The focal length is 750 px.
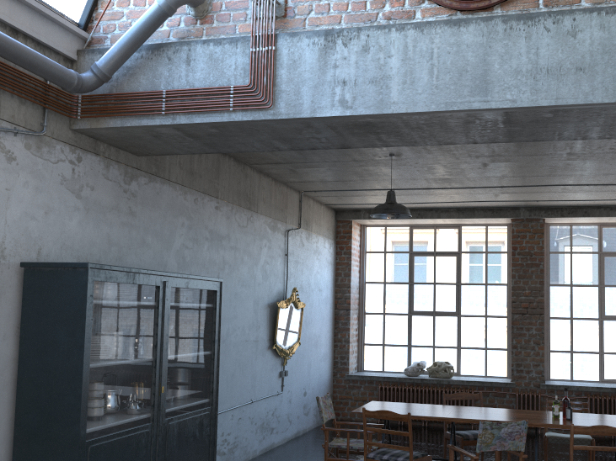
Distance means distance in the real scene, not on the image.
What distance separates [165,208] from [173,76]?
207 centimetres

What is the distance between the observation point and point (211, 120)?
5802 mm

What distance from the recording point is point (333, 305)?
13.9 m

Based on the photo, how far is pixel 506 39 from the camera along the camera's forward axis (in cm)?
519

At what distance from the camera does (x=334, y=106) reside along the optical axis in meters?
5.52

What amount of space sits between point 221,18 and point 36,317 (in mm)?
2705

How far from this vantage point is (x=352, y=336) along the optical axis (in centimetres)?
1402

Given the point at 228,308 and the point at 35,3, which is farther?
the point at 228,308

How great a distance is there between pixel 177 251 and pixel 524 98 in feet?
13.8

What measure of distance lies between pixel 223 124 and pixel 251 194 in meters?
4.16

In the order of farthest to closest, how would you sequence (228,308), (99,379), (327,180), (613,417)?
1. (327,180)
2. (228,308)
3. (613,417)
4. (99,379)

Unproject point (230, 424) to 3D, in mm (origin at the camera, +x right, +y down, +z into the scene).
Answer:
(-961, 2411, 9268)

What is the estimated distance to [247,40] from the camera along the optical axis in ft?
19.0

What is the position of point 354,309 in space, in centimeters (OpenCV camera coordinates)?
(88, 150, 1415)

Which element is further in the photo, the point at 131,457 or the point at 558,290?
the point at 558,290

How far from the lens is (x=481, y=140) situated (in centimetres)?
615

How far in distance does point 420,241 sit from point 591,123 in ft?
29.4

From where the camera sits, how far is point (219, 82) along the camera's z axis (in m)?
5.82

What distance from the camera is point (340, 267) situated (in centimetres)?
1401

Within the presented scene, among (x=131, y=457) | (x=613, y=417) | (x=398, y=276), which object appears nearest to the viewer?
(x=131, y=457)

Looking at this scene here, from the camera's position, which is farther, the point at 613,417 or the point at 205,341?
the point at 613,417

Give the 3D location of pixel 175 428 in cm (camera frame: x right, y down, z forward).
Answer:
(-117, 176, 665)

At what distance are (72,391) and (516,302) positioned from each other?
934 cm
